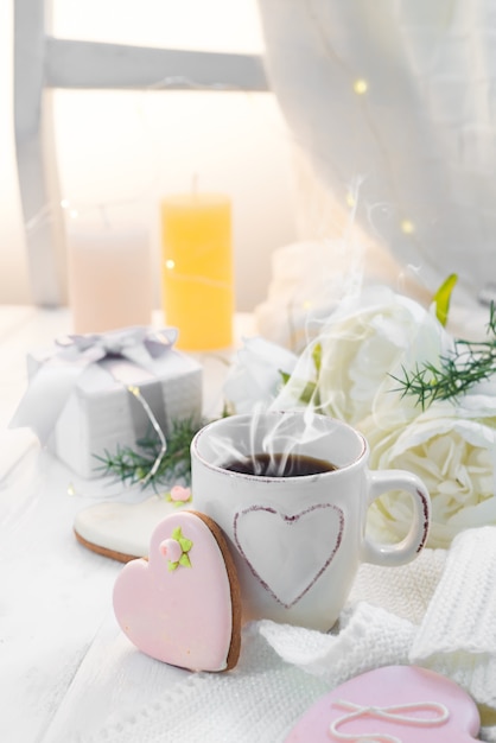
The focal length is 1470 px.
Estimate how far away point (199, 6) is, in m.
1.427
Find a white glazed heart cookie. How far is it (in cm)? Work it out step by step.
Location: (127, 524)
Opposite edges: (80, 541), (190, 500)
Span in the image = sqrt((190 - 80)**2 + (541 - 500)**2) = 117 px
Physical span ~ 7.0 cm
Depth = focal length * physical span / span in the image = 1470 * 7.0 / 117 = 87.9 cm
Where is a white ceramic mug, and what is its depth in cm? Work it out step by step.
Location: (298, 514)
Opposite edges: (208, 424), (357, 569)
Span in the image = sqrt((357 - 208)**2 + (569 - 424)**2) = 208 px
Physical span ~ 10.7 cm
Depth = focal length * physical span / span in the image = 1470 * 10.7 / 208 = 75.6 cm
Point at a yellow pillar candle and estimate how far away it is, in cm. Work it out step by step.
Location: (198, 270)
Opposite edges: (194, 192), (203, 349)
Span in the image = sqrt((203 - 194)**2 + (349 - 192)**2) = 157 px
Physical span ~ 13.2 cm
Depth = focal length * physical span / span in the image = 1470 * 13.2 / 157 = 123.6 cm
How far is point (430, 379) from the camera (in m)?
0.848
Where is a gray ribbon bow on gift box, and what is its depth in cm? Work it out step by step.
Location: (77, 362)
Opposite edges: (10, 423), (173, 328)
Span in the image = sqrt((173 - 10)**2 + (423 - 328)**2) = 189 px
Physical span ~ 12.8 cm
Depth = focal length * physical span / span in the image = 1470 * 12.8 / 189 = 99.6 cm
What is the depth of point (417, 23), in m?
1.087
